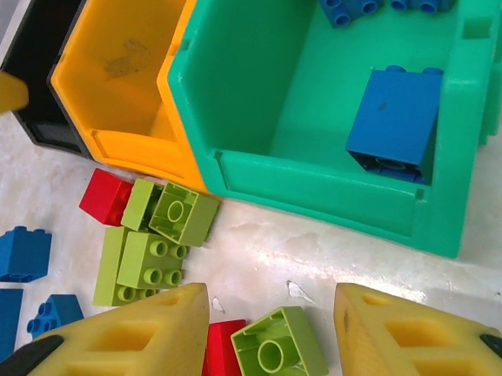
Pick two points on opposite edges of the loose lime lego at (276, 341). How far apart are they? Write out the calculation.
Physical size ≈ 4.0 cm
Edges: (230, 341), (317, 341)
Size in pixels = 317 − 230 = 87 px
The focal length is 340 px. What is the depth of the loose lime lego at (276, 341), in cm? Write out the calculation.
Distance = focal length × physical size ÷ size in pixels = 340 × 4.0 ÷ 87 = 15.6 cm
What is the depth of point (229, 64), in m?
0.17
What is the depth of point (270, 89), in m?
0.20
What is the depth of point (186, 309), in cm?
7.4
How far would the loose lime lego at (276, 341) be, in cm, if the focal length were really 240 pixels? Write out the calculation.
Distance = focal length × physical size ÷ size in pixels = 240 × 4.0 ÷ 87 = 11.0 cm
